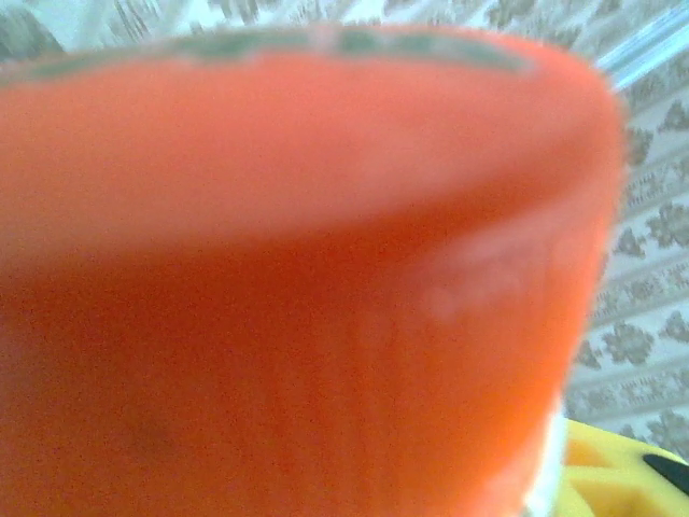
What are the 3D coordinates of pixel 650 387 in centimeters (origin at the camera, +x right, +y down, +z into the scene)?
(46.1, 19.5, 63.2)

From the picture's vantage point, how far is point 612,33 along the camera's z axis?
59.5cm

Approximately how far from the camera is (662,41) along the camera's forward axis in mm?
614

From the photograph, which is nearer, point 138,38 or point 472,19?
point 138,38

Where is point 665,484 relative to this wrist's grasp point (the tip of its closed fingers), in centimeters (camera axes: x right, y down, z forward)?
(4.1, -0.4, -3.8)

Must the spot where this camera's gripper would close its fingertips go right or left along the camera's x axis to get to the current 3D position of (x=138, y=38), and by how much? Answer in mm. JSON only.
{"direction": "left", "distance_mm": 191}

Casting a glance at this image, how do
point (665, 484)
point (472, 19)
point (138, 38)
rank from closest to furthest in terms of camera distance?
point (665, 484), point (138, 38), point (472, 19)

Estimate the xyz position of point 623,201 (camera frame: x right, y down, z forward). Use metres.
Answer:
(0.438, -0.091, 0.660)

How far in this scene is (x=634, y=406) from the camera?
647 millimetres

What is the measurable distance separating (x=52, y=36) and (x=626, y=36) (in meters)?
0.723

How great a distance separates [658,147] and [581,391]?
406mm

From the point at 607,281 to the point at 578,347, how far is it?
0.121 meters

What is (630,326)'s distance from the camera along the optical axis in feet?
2.140

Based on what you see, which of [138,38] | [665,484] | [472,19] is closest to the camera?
[665,484]

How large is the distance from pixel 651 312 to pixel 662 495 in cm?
71.7

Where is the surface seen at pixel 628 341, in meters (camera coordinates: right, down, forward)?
(0.441, 0.130, 0.653)

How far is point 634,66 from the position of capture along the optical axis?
0.642 m

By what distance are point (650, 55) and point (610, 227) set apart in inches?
10.36

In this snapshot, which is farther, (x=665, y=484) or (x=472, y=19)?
(x=472, y=19)

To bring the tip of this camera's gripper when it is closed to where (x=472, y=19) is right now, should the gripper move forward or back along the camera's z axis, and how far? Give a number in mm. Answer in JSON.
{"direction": "forward", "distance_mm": 390}

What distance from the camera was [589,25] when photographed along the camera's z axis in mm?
561

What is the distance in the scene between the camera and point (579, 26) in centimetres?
55.7

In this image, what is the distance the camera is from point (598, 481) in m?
0.057

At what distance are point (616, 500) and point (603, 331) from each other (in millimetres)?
735

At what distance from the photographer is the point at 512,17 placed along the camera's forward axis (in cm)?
50.1
